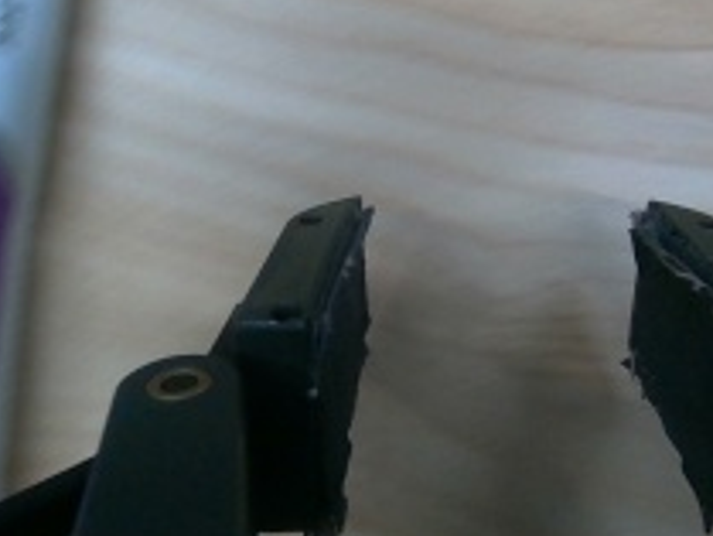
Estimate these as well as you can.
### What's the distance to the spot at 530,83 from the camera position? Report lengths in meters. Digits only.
0.125

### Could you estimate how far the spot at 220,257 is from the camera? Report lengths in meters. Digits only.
0.118

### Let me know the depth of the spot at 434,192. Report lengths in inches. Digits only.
4.7

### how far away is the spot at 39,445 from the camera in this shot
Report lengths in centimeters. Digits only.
11.3

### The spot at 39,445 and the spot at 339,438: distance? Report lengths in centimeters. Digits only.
5.3

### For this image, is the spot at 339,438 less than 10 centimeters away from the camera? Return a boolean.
true

